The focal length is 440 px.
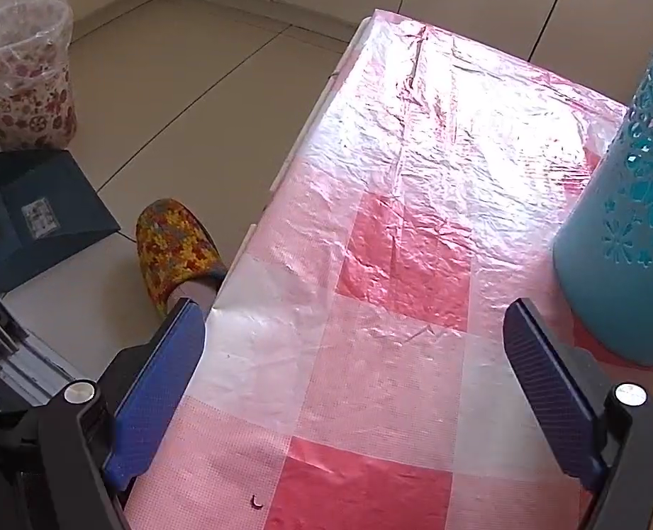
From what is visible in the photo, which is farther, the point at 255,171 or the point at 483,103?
the point at 255,171

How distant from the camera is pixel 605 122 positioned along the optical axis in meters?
0.29

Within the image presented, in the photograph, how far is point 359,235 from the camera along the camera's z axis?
7.05 inches

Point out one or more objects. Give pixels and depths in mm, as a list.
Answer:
- yellow floral slipper (178,251): 541 mm
- crinkled pink-and-white checked plastic cloth (398,223): 188 mm

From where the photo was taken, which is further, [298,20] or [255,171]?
[298,20]

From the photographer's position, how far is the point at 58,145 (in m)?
0.71

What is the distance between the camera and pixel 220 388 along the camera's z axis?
0.429 ft

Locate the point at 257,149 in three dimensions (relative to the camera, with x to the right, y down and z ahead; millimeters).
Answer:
(-140, -225, 837)

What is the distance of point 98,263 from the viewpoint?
616mm

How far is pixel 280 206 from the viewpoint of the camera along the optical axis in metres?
0.17

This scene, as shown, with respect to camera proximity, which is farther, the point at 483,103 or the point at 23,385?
the point at 23,385

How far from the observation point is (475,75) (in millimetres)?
283

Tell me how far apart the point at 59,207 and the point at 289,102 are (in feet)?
1.81

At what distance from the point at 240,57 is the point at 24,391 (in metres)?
0.90

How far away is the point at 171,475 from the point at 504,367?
124 millimetres

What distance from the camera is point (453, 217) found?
0.20 meters

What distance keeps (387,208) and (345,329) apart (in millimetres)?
64

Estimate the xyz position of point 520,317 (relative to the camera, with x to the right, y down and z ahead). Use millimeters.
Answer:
(50, 15, 106)
